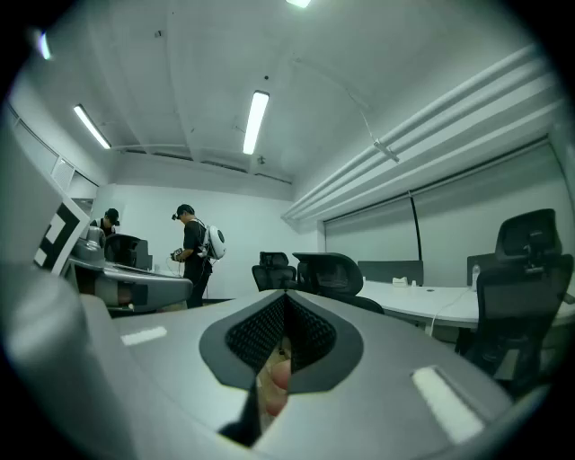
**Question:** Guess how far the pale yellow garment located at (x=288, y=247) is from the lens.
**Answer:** The camera can't see the pale yellow garment from here.

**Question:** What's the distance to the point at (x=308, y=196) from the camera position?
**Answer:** Close to 2.1 m.

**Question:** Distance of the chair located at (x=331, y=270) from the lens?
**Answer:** Depth: 0.5 m.

